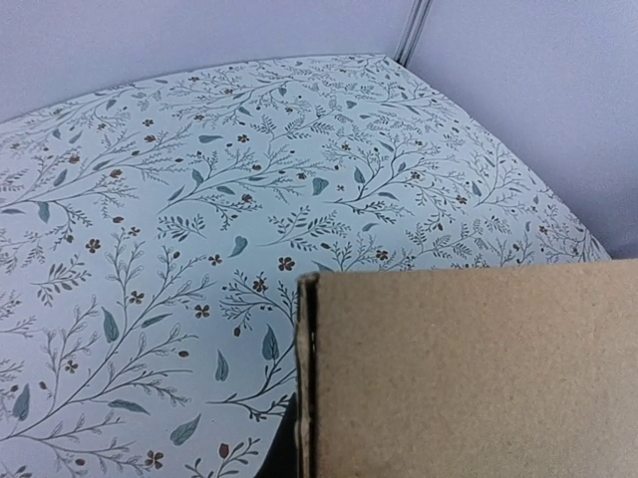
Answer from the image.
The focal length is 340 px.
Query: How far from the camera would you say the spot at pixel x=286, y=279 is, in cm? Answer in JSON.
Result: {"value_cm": 31.8}
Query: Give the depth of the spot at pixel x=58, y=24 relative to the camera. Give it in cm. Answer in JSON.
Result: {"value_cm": 33.3}
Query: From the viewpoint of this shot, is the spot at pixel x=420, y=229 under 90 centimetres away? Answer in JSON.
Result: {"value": true}
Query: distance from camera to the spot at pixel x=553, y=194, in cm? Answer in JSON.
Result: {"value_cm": 54.2}
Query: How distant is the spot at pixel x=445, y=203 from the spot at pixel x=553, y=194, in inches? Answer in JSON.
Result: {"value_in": 11.9}
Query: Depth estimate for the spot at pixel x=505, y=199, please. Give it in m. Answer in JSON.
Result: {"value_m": 0.484}
